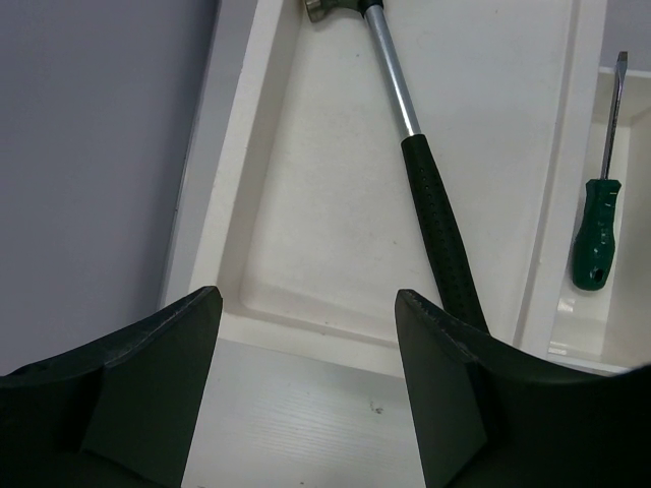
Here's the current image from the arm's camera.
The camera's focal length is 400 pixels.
Prompt: what's the real distance the spot at pixel (294, 308) to the spot at pixel (81, 145)
I need it in cm.
Response: 30.4

Prompt: Say whether the spot at pixel (188, 144) is located less than 100 cm from the camera that shot this.
Response: yes

Prompt: Distance between the spot at pixel (188, 144) and the spot at pixel (139, 421) please
I need it in cm.
Response: 51.9

